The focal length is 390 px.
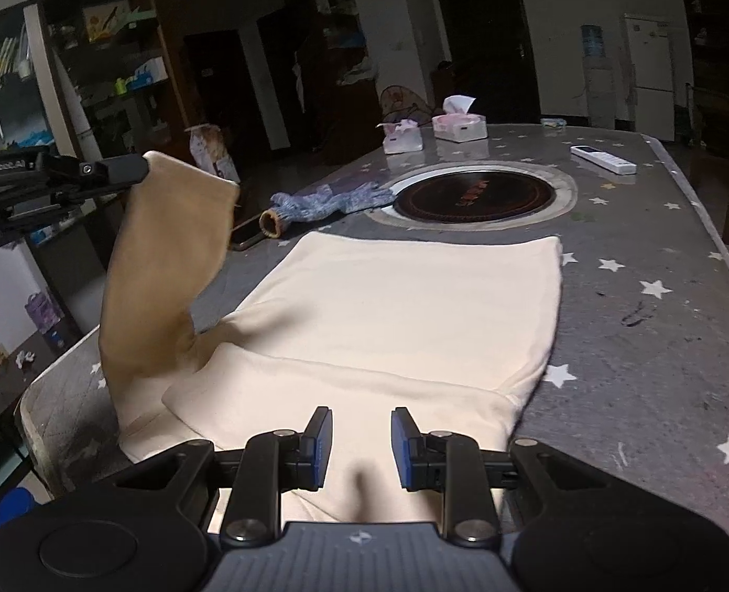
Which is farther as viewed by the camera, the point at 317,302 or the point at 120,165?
the point at 317,302

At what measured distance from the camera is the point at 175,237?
0.227 meters

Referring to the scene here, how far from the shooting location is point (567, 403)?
204mm

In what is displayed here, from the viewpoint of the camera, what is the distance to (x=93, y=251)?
168.8cm

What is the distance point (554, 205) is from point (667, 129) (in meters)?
4.317

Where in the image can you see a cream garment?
(402, 316)

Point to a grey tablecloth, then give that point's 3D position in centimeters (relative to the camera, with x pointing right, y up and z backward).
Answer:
(675, 358), at (21.7, -3.9, -20.5)

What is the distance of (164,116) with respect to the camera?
214.8 cm

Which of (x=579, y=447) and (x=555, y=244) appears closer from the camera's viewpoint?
(x=579, y=447)

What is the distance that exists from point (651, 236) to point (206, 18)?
16.717ft

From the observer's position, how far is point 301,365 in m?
0.272

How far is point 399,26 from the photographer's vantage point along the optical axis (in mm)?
3525

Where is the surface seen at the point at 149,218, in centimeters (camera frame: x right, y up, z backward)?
(-13.0, 4.9, -20.8)

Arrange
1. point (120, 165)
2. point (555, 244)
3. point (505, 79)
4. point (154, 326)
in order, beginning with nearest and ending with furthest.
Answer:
point (120, 165)
point (154, 326)
point (555, 244)
point (505, 79)

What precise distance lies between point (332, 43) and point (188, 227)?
160.70 inches

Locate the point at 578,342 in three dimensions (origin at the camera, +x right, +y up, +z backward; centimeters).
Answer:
(15.1, -3.1, -24.4)

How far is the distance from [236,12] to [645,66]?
186.70 inches

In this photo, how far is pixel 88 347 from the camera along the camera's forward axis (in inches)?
15.64

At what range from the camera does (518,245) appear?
13.64 inches
